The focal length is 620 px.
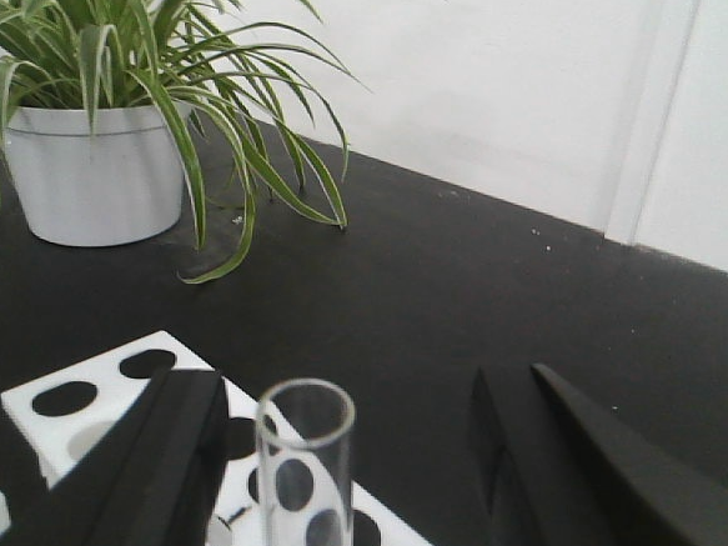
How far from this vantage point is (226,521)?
0.193 metres

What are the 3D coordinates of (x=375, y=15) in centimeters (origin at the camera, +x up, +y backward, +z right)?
(33.2, -78.4, 1.5)

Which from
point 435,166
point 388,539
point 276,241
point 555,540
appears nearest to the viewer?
point 555,540

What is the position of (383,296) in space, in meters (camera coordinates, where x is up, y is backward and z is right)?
(-0.020, -0.515, 0.017)

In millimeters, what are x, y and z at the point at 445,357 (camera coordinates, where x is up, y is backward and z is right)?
(-61, -443, 58)

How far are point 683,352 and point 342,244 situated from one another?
0.302 meters

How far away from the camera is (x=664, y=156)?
0.604m

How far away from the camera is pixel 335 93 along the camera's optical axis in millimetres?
874

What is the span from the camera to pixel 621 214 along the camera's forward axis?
644 millimetres

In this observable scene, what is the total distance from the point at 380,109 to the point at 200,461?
779 millimetres

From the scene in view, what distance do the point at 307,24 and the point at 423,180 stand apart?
0.972ft

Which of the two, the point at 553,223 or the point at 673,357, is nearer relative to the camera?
the point at 673,357

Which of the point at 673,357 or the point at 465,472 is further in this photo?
the point at 673,357

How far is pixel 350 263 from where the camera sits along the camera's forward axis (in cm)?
56.7

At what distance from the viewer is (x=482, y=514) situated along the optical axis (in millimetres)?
325

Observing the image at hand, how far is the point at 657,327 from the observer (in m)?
0.500

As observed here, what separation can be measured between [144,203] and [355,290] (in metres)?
0.214

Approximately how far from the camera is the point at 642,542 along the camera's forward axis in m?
0.073

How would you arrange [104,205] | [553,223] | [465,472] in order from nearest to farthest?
[465,472] < [104,205] < [553,223]

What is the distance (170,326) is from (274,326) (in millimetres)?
76

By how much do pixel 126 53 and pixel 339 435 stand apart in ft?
1.583

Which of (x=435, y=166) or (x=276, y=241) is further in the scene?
(x=435, y=166)

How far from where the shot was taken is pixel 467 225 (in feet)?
2.183
